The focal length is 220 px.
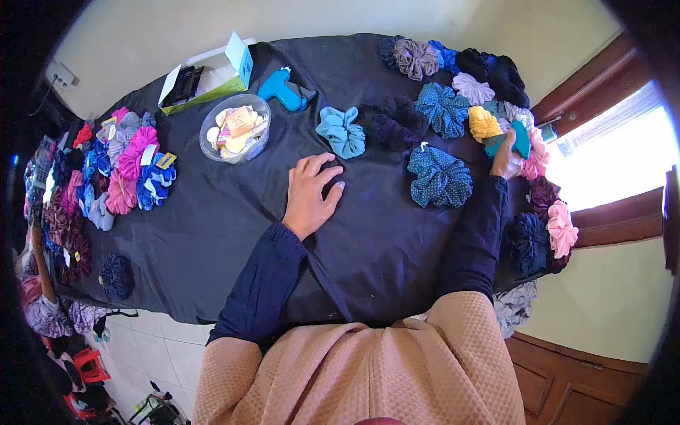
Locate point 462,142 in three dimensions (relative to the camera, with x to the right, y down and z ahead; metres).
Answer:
(0.284, -0.165, 0.431)

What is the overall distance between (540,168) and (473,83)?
29.4 centimetres

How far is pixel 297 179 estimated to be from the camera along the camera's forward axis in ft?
1.154

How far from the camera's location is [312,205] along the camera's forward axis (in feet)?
1.109

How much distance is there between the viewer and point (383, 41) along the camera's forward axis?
0.460 m

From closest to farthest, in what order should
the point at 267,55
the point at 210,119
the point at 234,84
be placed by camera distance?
the point at 210,119 → the point at 234,84 → the point at 267,55

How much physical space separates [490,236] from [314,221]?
0.322 m

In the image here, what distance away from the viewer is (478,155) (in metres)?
0.420

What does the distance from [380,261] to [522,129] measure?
45.4 cm

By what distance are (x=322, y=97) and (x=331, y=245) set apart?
30.8 cm

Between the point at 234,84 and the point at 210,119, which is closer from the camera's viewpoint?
the point at 210,119

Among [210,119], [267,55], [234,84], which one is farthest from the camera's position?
[267,55]

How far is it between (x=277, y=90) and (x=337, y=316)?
0.467 m

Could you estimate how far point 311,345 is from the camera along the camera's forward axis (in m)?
0.250

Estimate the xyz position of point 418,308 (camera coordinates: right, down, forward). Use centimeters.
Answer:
(14.8, 18.1, 36.6)

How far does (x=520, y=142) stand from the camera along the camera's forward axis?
35.0 cm

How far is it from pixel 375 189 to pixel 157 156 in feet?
1.635

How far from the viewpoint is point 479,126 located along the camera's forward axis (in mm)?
405

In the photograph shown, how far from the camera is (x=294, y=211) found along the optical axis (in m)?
0.342

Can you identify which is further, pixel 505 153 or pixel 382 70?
pixel 382 70

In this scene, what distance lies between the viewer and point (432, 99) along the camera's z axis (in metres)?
0.407

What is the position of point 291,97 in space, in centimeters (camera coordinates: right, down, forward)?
(-10.1, -23.8, 40.0)

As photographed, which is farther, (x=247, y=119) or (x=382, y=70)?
(x=382, y=70)
